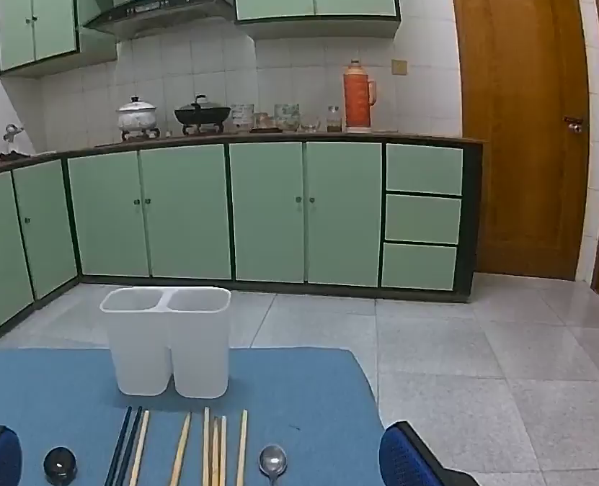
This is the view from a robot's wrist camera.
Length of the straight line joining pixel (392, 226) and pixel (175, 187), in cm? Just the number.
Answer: 105.4
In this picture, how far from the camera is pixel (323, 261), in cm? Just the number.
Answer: 211.5
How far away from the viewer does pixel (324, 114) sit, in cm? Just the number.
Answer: 245.6
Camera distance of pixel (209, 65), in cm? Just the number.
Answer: 244.7
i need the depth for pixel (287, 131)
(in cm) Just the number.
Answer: 208.0
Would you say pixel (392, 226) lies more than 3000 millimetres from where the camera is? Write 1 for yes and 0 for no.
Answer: 0
